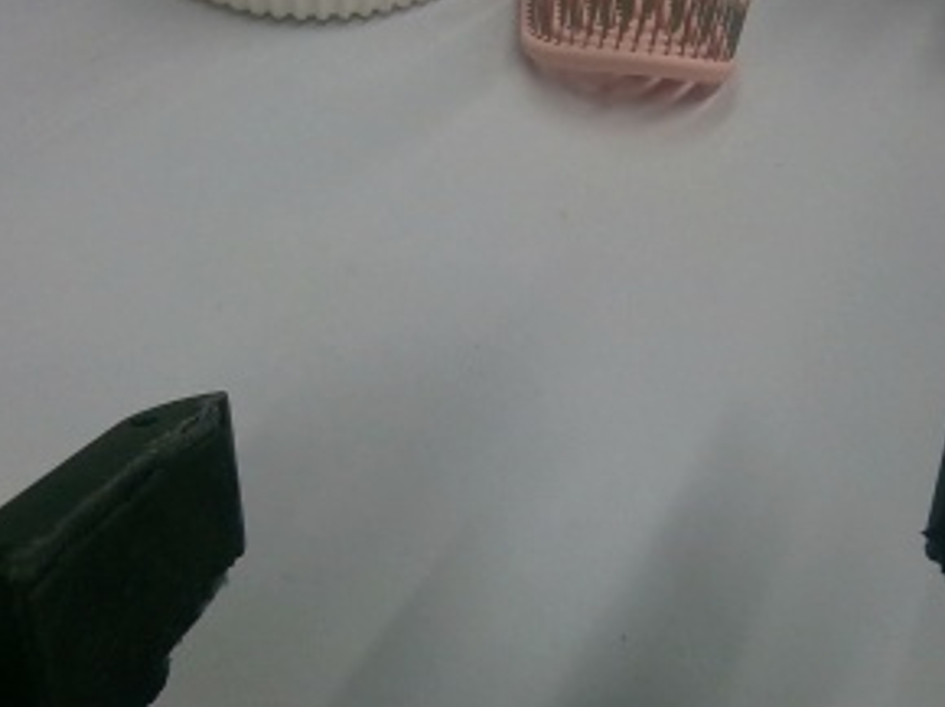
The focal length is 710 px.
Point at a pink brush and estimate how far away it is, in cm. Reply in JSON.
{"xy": [630, 27], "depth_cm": 22.9}
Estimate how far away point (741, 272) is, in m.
0.19
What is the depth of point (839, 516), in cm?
15.3
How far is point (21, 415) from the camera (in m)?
0.15
